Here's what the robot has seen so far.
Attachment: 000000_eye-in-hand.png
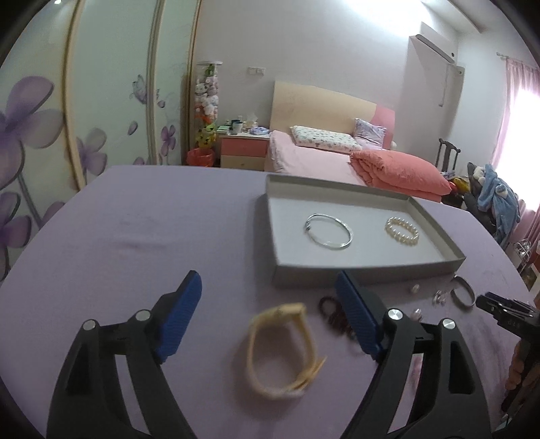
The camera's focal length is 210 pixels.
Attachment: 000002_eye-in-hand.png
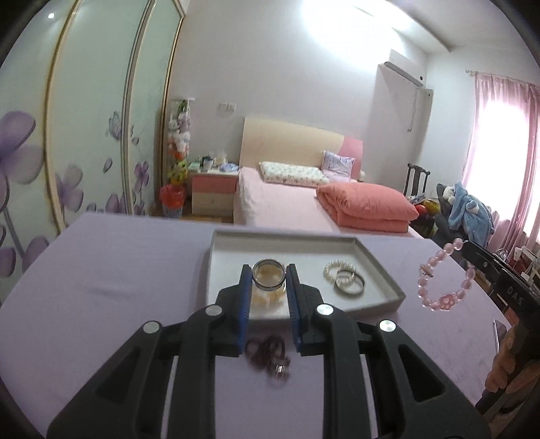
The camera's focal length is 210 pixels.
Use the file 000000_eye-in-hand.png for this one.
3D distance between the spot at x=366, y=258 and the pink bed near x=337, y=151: 1.721 meters
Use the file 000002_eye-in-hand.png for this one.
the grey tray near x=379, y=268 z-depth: 0.373 meters
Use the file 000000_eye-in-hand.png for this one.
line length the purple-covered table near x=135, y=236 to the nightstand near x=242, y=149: 1.775 meters
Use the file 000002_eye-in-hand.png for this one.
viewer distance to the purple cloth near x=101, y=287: 0.240 meters
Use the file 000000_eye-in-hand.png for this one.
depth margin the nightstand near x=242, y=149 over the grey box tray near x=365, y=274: 1.668 meters
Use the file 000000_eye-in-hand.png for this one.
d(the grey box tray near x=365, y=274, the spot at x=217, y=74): 2.244 meters
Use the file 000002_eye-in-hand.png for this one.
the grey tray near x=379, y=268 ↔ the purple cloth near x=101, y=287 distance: 0.514 meters
